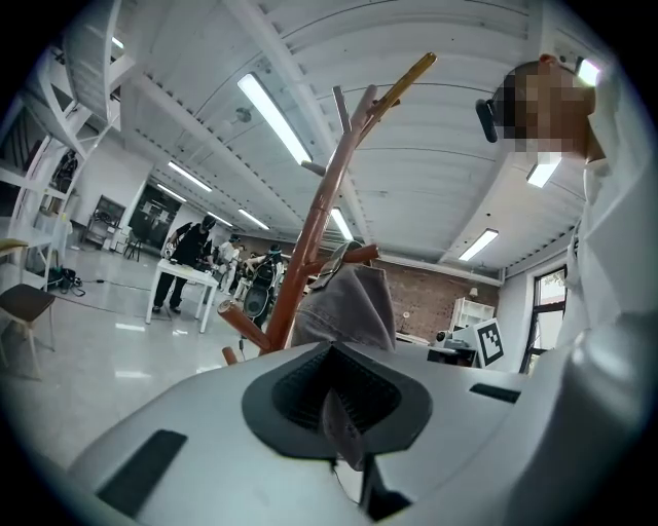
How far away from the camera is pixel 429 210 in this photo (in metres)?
2.296

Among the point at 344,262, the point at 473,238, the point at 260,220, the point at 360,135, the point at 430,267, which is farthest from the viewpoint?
the point at 260,220

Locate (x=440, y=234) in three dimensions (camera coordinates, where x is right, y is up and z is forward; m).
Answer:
(2.298, 0.617, 2.798)

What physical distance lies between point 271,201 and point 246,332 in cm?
403.4

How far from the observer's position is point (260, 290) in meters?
2.293

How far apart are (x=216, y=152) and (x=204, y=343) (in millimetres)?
3113

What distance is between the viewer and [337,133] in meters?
1.547

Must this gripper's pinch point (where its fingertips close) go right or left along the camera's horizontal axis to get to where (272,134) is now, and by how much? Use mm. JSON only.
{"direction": "left", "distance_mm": 806}

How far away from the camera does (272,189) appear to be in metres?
3.242

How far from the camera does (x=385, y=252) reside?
13.946ft

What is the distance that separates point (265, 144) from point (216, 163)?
5.247 feet

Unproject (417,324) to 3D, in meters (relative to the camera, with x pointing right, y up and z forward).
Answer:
(2.259, -1.534, 3.527)

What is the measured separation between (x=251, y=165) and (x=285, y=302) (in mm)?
3404

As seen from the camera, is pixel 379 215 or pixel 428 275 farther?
pixel 428 275

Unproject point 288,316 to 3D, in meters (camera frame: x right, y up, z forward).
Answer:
(-0.053, -0.068, 0.192)

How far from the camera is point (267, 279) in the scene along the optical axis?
7.534ft

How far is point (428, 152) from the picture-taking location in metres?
1.376

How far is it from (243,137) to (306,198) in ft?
5.743

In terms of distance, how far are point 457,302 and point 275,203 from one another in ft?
17.177

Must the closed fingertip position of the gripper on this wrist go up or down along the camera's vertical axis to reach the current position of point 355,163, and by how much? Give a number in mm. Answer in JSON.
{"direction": "up", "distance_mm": 1473}

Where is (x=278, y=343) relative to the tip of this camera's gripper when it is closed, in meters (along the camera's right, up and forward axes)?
(-0.075, -0.050, 0.073)

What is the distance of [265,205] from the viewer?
4.101m

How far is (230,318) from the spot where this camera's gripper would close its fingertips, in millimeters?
104

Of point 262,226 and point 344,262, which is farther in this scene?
point 262,226

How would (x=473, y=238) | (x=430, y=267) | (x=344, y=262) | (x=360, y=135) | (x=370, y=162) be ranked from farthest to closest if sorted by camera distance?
(x=430, y=267)
(x=473, y=238)
(x=370, y=162)
(x=360, y=135)
(x=344, y=262)

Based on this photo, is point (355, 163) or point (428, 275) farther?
point (428, 275)

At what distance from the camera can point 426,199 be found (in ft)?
6.920
